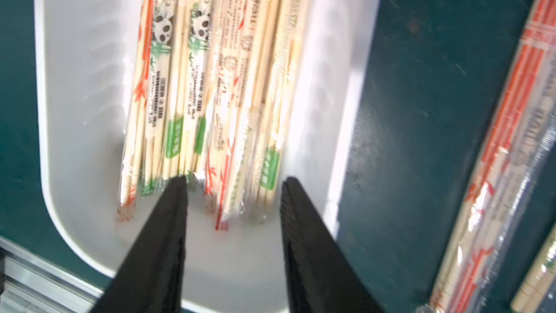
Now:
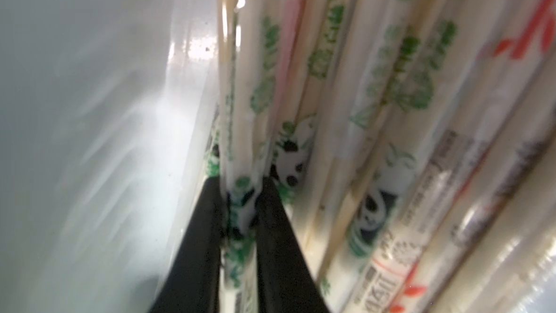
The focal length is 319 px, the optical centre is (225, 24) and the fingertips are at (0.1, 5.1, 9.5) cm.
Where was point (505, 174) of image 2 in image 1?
[251, 10]
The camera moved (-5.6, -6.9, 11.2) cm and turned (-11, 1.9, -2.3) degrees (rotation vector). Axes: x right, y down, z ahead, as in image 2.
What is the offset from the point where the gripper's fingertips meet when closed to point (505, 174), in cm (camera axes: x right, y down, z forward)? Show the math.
Same point in image 1: (251, 10)
Lens distortion: small
Without the rotation = (251, 10) rotated by (11, -1.9, 2.3) degrees = (243, -52)
Shift in x = 243 - 505 = -262 px
Pixels from centre = 243 - 225 = 18 px
Depth = (focal length × move right - pixels from centre × move ahead) / shift = (319 × (-5.6) - 18 × 11.2) / (-262) = (-1786.4 - 201.6) / (-262) = -1988 / (-262) = 7.6 cm
Right of the camera ≈ 6.7 cm
Down from the camera ≈ 3.4 cm
From the fingertips = (right, down, depth) - fingertips = (6.7, 3.4, 7.6) - (0.1, 5.1, 9.5) = (6.6, -1.7, -1.9) cm
Between the fingers? no
